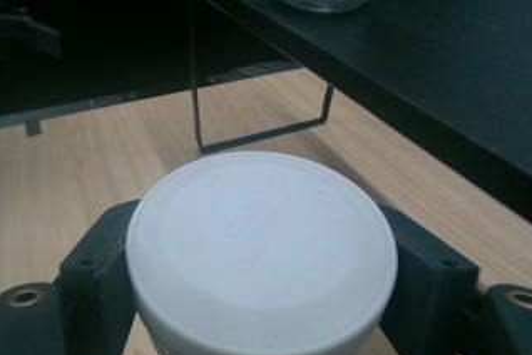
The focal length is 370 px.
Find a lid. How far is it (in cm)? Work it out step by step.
Location: (263, 255)
Edges: (127, 254), (395, 254)
Span in the image = 395 - 127 = 268 px
Real span ≈ 5.9 cm
Distance = focal length · real span / span in the image = 370 · 5.9 / 268 = 8.1 cm
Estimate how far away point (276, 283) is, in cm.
7.6
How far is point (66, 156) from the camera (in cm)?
61.6
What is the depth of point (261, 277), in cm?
7.7
